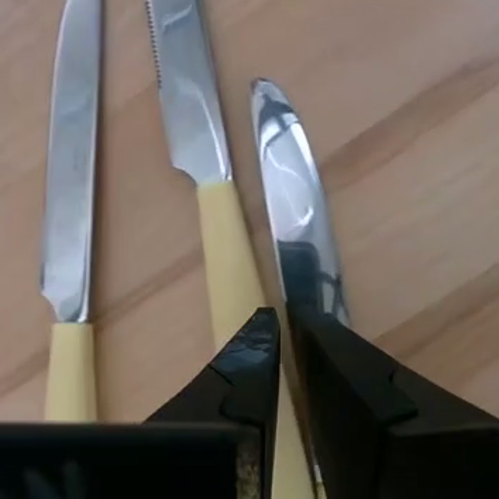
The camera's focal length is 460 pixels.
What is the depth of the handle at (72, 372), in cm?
13.3
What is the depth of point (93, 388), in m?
0.128
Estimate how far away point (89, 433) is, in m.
0.035
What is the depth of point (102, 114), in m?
0.132
